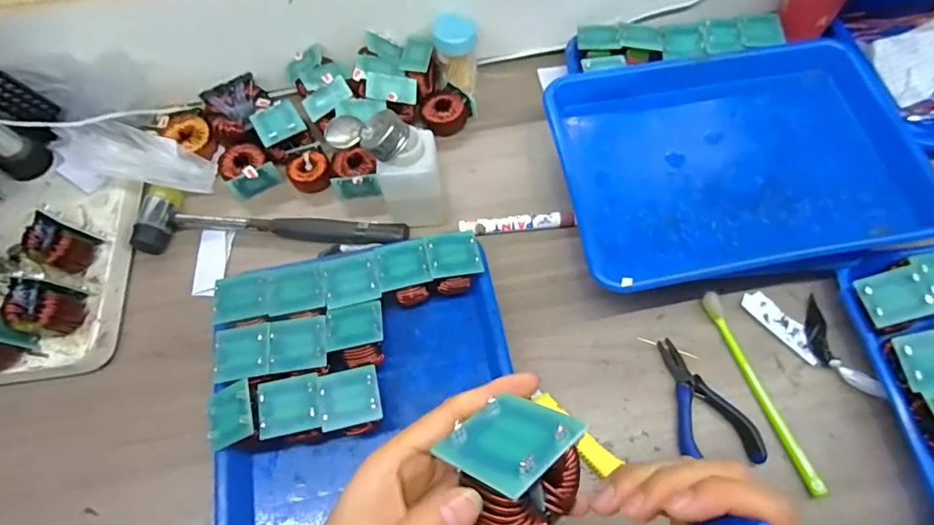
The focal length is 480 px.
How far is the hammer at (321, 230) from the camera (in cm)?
48.4
